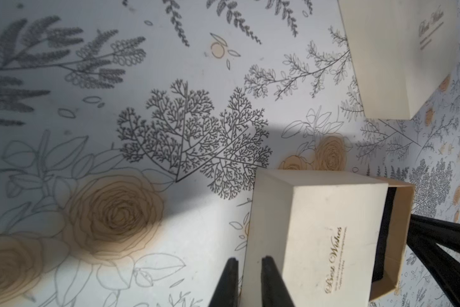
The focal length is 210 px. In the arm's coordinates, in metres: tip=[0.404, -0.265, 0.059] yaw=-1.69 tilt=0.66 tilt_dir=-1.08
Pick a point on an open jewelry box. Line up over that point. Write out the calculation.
Open jewelry box: pixel (318, 243)
Where the gripper would land: (212, 231)
Offset right in the picture: about 0.048 m
Offset up in the picture: about -0.004 m
Picture right, in the arm's axes = (cos(yaw), sin(yaw)) = (cos(-1.69), sin(-1.69)) = (-0.119, -0.993)
Picture up, in the arm's axes = (-sin(yaw), cos(yaw)) = (0.993, -0.119)
Move = offset right * picture right + offset up * picture up = 0.048 * (-0.119, -0.993) + (-0.004) * (0.993, -0.119) = (-0.010, -0.047) m
New position = tip + move = (0.404, -0.265) + (-0.010, -0.047) = (0.394, -0.312) m
Length of the move = sqrt((-0.010)^2 + (-0.047)^2) = 0.048 m
Lined up to begin with (within 0.02 m)? 0.048 >= 0.02, so no
